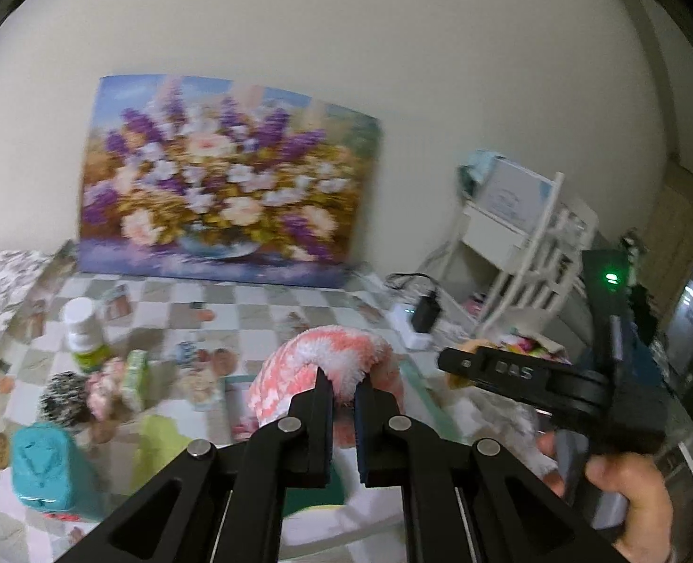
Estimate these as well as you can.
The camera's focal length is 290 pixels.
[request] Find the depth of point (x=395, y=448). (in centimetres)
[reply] approx. 7.0 cm
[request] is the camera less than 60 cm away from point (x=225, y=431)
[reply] yes
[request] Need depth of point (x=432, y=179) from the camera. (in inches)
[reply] approx. 28.0 in
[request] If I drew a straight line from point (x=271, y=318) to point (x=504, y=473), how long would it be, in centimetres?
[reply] approx. 47.9 cm
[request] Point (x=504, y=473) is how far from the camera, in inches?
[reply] approx. 2.0 in
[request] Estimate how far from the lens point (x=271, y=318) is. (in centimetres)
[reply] approx. 49.8 cm
